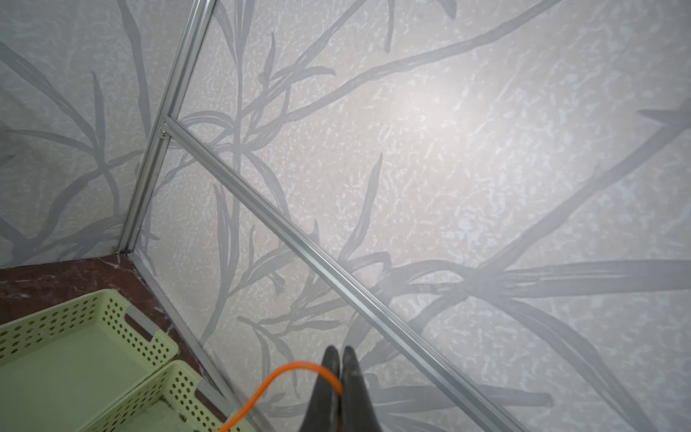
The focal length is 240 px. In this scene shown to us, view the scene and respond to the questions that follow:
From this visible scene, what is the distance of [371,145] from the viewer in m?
0.427

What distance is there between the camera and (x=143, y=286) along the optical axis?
65.5cm

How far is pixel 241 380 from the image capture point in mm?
566

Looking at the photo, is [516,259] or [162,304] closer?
[516,259]

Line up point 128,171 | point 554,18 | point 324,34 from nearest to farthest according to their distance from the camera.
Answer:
point 554,18 < point 324,34 < point 128,171

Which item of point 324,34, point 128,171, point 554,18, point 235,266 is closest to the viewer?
point 554,18

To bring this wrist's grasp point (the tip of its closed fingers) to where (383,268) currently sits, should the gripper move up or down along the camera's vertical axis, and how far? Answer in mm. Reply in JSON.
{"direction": "down", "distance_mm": 33}

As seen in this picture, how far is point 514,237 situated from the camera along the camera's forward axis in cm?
34.0

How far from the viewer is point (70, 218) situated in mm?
612

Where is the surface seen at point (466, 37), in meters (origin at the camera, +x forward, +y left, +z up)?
(0.358, -0.191, 0.249)

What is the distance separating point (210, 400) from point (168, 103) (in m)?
0.649

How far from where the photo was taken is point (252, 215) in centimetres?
54.8

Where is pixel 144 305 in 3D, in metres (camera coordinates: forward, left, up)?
(0.617, 0.492, -0.208)

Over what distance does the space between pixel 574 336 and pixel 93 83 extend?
37.52 inches

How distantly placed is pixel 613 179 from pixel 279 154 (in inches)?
20.30

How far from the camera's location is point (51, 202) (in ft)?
1.870

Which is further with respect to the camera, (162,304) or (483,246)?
(162,304)

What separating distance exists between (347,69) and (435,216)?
0.291m

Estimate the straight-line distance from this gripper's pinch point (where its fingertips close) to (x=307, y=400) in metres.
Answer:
0.501

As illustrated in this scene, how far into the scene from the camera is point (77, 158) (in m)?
0.564

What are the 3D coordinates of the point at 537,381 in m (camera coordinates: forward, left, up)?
(0.331, -0.274, -0.209)

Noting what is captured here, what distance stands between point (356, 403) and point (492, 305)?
0.369 meters

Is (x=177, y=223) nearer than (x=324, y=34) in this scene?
No

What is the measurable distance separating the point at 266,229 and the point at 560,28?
55.5 cm

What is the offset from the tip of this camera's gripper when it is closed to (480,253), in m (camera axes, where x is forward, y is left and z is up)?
(0.263, -0.210, 0.001)

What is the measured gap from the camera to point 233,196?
1.876 ft

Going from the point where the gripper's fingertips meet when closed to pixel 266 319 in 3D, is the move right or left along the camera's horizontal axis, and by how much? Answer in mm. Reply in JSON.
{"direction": "left", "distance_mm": 160}
